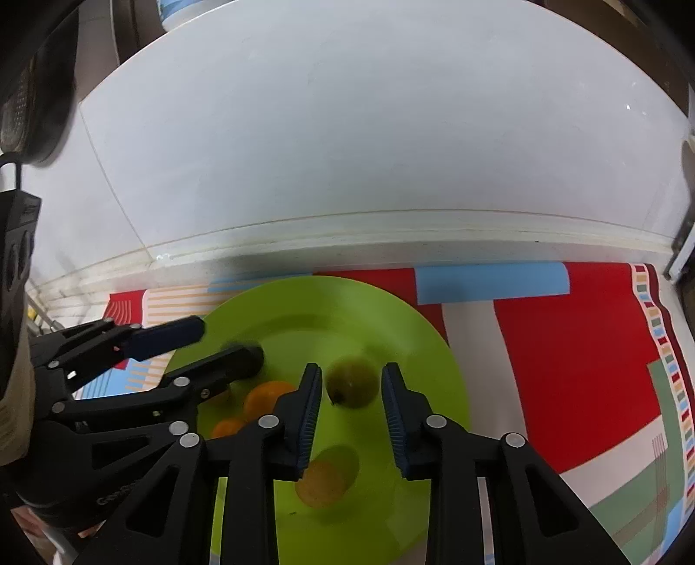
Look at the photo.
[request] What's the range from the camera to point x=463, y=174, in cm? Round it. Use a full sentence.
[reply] From the lens, point x=463, y=174 is about 17 cm away.
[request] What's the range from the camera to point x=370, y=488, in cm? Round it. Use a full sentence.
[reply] From the lens, point x=370, y=488 is about 12 cm away.
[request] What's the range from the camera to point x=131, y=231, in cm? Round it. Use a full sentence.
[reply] From the lens, point x=131, y=231 is about 21 cm away.
